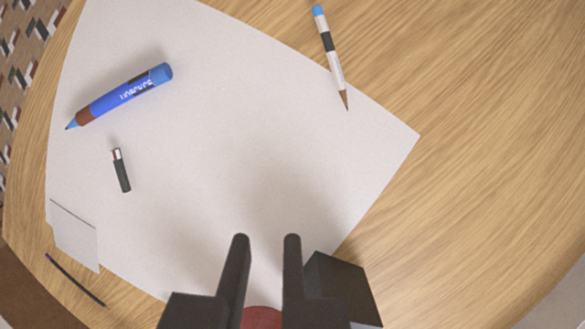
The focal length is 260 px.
The remaining forward travel before the fingers are even with the pen seen at (75, 281) is 104 mm.
The distance from the camera to the box seen at (342, 282) is 214 mm.
The pencil seen at (331, 52) has a depth from the camera of 178 mm.
The left/right gap between the gripper fingers and the pen seen at (75, 281) measures 334 mm left.
